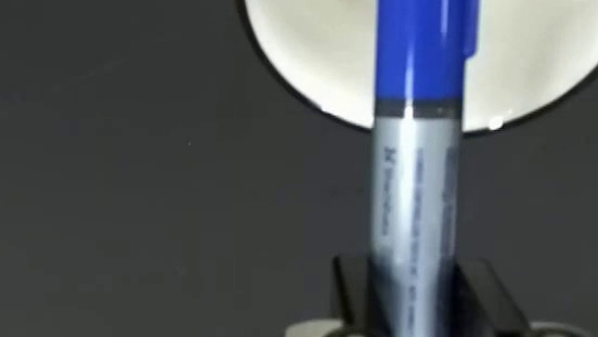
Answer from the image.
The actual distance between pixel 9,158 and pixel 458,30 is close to 11.5 inches.
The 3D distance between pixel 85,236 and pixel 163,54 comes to 5.8 inches.
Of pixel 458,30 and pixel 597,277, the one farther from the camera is pixel 597,277.
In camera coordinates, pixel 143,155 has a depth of 14.7 inches.
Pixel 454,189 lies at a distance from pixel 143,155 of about 9.4 inches.
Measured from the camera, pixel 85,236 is 16.9 inches away.
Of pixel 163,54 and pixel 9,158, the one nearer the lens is pixel 163,54.
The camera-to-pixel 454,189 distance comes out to 6.2 inches.
